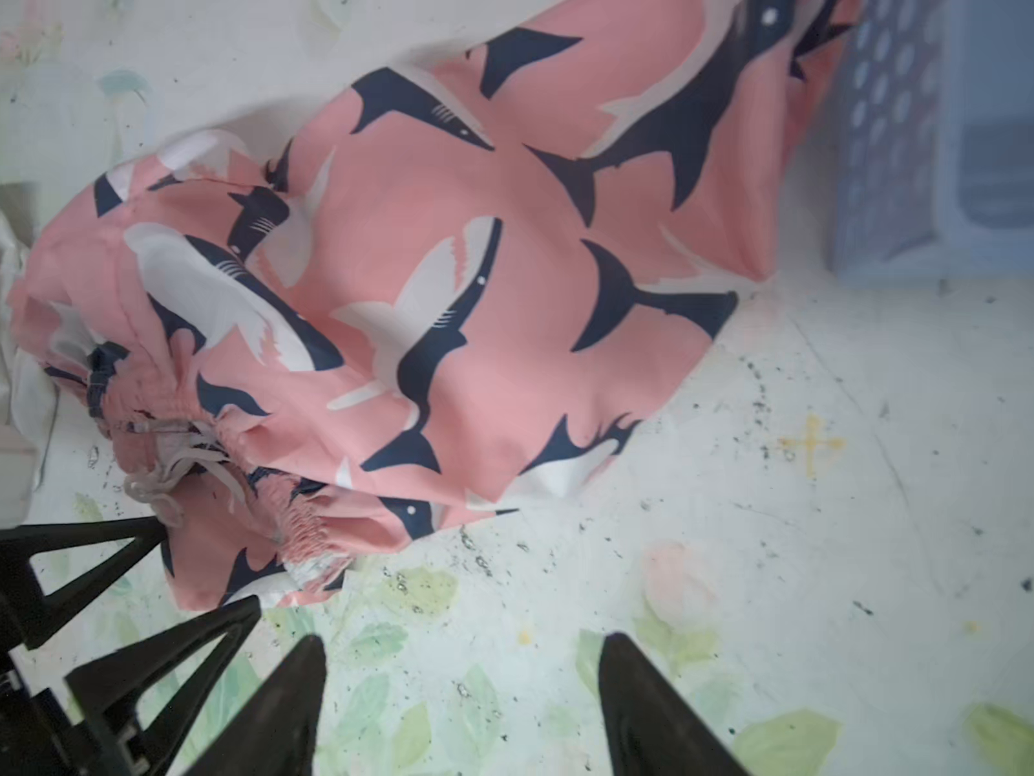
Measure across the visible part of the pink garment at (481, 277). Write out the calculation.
Real span ≈ 20.8 cm
Edge pixels: (394, 68), (572, 492)
Span in pixels = sqrt((572 - 394)^2 + (492 - 68)^2) = 460 px
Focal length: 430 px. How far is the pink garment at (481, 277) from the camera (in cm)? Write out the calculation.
Depth = focal length * real span / span in pixels = 430 * 20.8 / 460 = 19.4 cm
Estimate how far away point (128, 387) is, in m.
0.24
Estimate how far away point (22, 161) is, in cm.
36.2
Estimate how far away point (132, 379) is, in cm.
23.9
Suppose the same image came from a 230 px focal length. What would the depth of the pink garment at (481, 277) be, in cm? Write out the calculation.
Depth = focal length * real span / span in pixels = 230 * 20.8 / 460 = 10.4 cm
